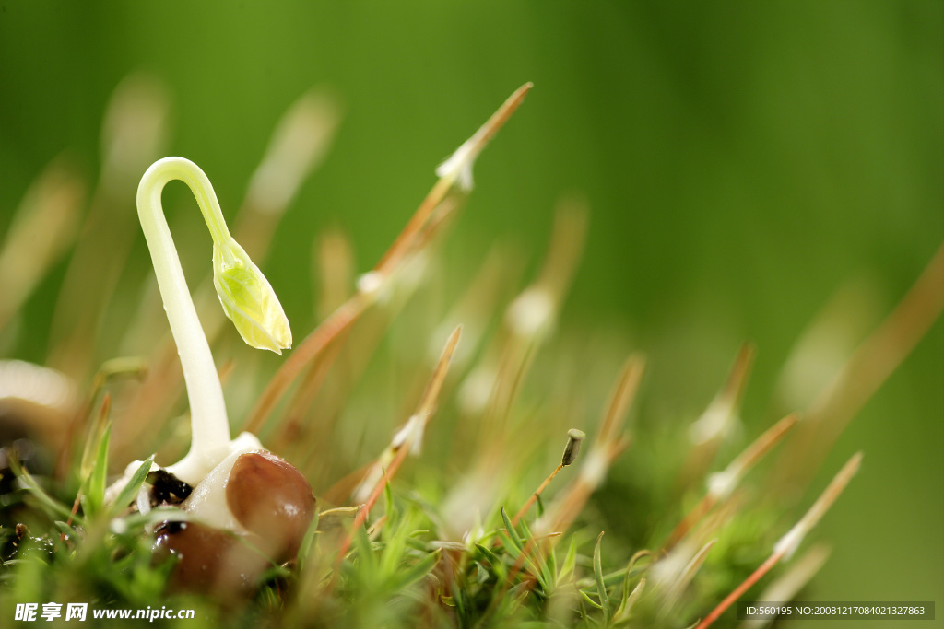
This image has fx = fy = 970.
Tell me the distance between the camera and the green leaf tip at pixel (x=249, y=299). 101mm, roughly.
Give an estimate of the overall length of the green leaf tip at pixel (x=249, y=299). Approximately 13mm.
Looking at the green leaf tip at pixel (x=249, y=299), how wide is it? I'd put it at 5mm.
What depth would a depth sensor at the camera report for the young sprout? I'd say 100mm.
